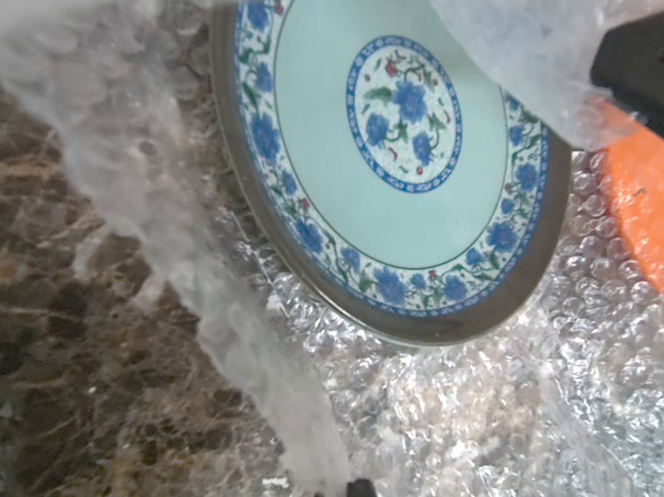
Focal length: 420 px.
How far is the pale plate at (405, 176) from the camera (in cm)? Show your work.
True span ~ 13.5 cm
Edge pixels: (244, 1), (518, 306)
Span in pixels = sqrt((518 - 244)**2 + (306 - 1)**2) = 410 px
Depth = focal length * true span / span in pixels = 420 * 13.5 / 410 = 13.8 cm
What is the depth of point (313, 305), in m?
0.133
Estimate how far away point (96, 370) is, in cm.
10.4
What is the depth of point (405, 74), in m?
0.150
